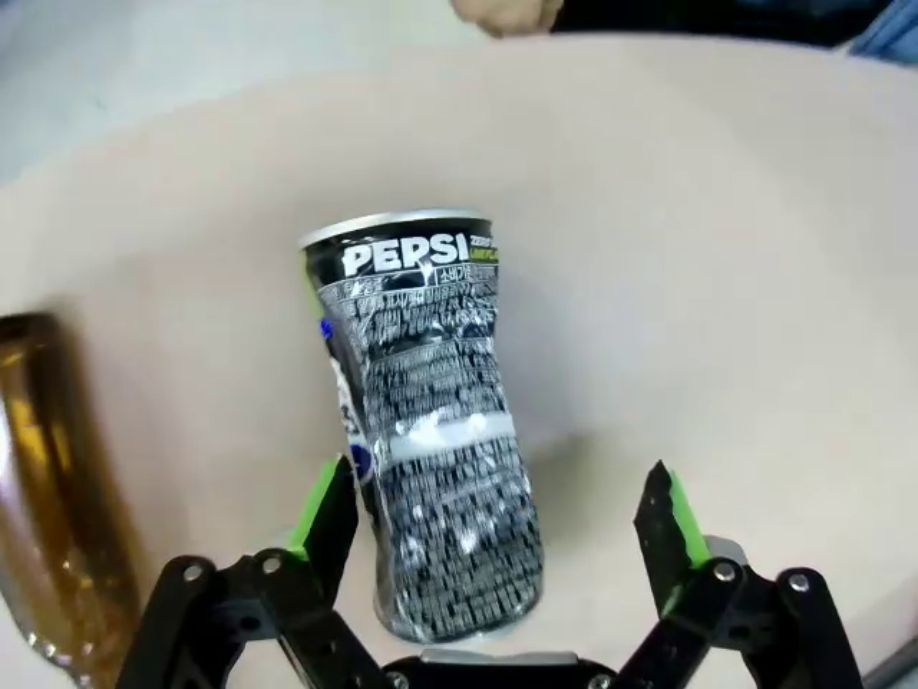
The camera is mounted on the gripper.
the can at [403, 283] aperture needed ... 4.0 cm.
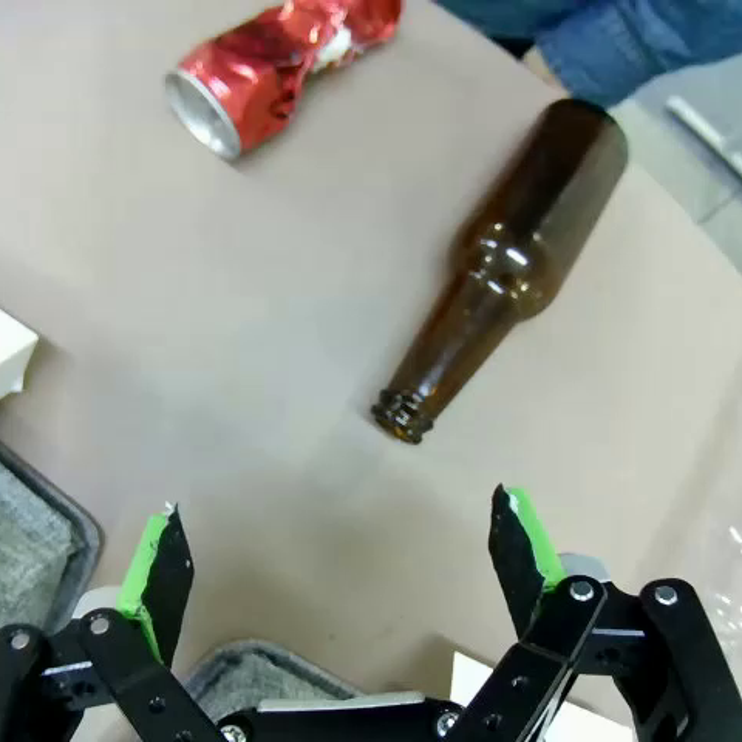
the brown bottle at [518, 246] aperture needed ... 4.9 cm.
